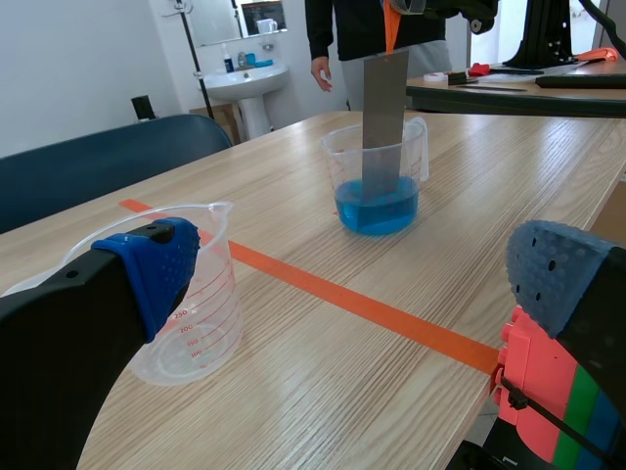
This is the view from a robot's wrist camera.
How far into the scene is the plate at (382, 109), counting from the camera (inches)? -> 13.4 in
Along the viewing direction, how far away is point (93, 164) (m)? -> 0.627 m
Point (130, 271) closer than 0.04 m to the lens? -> nope
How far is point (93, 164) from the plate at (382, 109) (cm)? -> 51.3 cm
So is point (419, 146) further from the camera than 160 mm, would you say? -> yep
